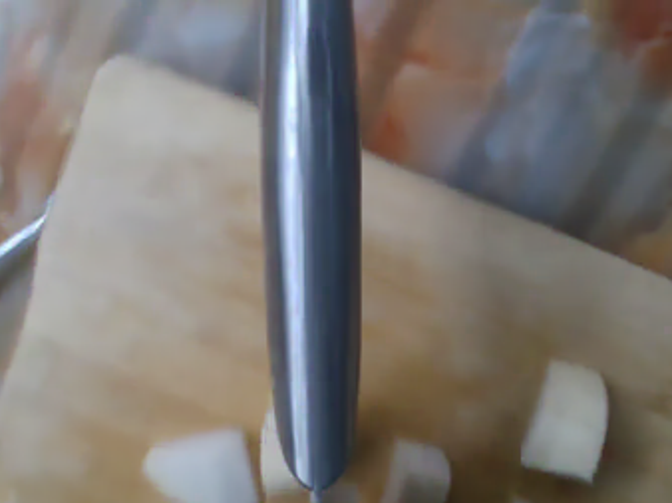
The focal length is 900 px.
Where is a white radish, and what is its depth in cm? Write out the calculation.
Pixel: (199, 474)
Opposite edges: (160, 489), (251, 468)
Size in the image = sqrt((251 - 160)**2 + (489 - 468)**2) = 93 px
Real size ~ 3.2 cm
Distance from the camera = focal length * real size / size in the image = 900 * 3.2 / 93 = 31.0 cm
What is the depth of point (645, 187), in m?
0.29
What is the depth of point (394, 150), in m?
0.29
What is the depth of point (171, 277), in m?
0.29
